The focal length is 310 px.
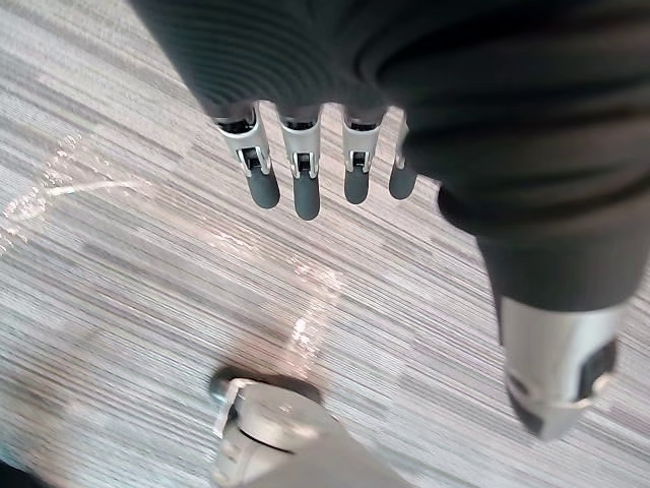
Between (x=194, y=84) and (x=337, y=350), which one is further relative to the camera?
(x=337, y=350)

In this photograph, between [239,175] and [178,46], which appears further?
[239,175]

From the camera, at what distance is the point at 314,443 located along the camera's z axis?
13.05 inches

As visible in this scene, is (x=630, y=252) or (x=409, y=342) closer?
(x=630, y=252)

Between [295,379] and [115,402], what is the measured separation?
0.276m

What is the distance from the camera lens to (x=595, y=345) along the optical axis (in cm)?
8.5

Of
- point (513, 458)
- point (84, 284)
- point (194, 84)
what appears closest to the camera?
point (194, 84)

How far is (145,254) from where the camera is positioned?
499mm

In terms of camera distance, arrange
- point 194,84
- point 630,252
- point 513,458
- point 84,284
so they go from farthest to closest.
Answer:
point 513,458 > point 84,284 > point 194,84 > point 630,252

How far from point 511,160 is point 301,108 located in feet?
0.191

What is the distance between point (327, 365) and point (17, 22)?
31.70 inches

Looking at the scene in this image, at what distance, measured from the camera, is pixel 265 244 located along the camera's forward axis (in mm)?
544

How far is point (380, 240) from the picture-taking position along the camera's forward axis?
23.55 inches

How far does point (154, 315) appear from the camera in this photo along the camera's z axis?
0.492 meters

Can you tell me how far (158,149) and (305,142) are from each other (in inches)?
19.63

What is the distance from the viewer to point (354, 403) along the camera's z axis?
539mm

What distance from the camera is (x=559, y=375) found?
93mm

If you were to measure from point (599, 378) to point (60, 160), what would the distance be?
0.681 metres

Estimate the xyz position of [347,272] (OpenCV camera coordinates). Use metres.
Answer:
(0.027, 0.038, 0.570)

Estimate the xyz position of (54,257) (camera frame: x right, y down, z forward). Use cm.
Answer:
(-43.2, 0.8, 47.2)

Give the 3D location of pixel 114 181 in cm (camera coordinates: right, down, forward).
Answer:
(-36.1, -11.7, 50.3)

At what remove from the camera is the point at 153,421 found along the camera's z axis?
1.566ft

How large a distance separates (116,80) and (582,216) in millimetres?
703
